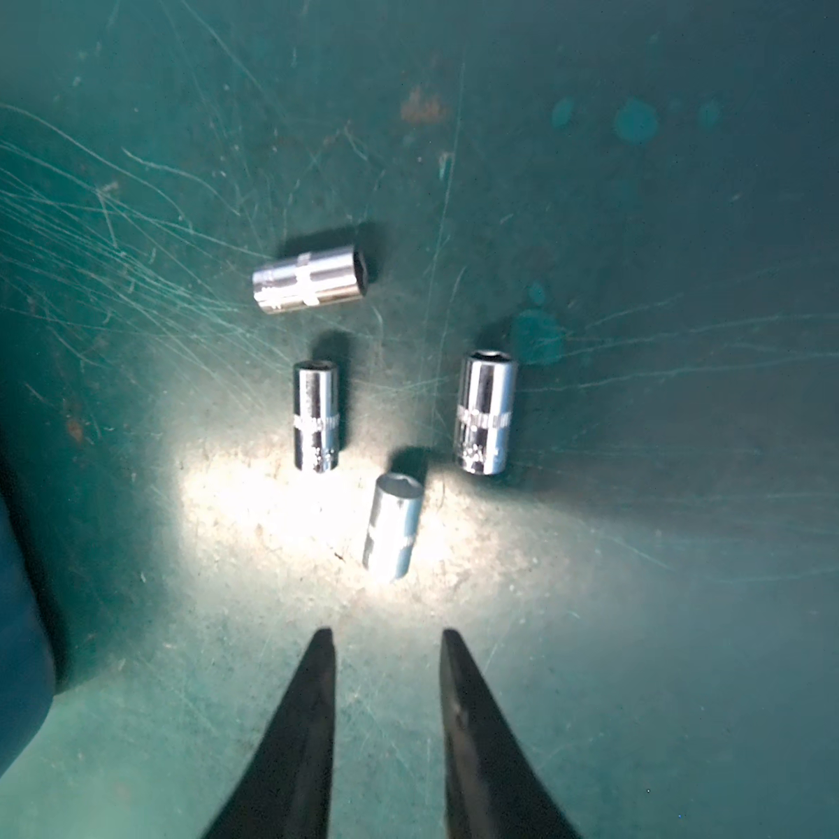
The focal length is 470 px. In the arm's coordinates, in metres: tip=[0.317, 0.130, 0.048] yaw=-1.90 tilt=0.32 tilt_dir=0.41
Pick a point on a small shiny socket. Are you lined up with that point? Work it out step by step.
Small shiny socket: pixel (397, 502)
Where the gripper would land: (401, 584)
Gap right in the image ~ -0.001 m
Gap up in the image ~ 0.022 m
Image right, in the arm's axes = (cos(yaw), sin(yaw)) = (cos(-1.90), sin(-1.90)) = (-0.323, -0.946)
Image up, in the arm's axes = (-sin(yaw), cos(yaw)) = (0.946, -0.323)
Move = gap right * image right + gap up * image up = -0.001 * (-0.323, -0.946) + 0.022 * (0.946, -0.323) = (0.021, -0.006) m
New position = tip + move = (0.317, 0.130) + (0.021, -0.006) = (0.338, 0.124) m
Length of the move = sqrt(0.021**2 + (-0.006)**2) = 0.022 m
Lined up (within 0.02 m)? 0.022 >= 0.02, so no
